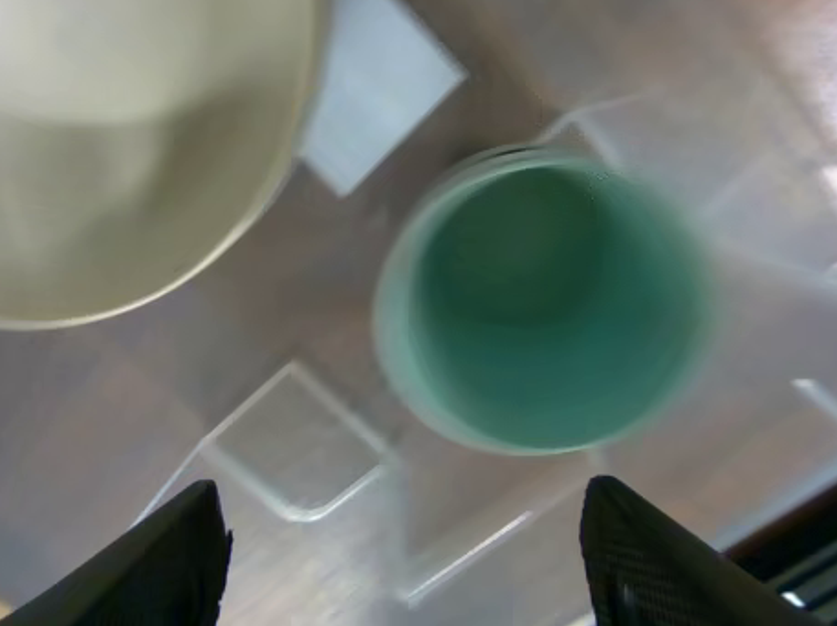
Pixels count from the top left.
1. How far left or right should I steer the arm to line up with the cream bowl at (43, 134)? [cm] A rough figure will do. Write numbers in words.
Left fourteen centimetres.
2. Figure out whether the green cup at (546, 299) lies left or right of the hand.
Right.
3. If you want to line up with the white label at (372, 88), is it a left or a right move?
Left.
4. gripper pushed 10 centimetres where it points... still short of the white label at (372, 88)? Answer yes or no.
Yes.
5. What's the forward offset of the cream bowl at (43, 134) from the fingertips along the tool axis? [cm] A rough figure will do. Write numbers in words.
Seventeen centimetres.
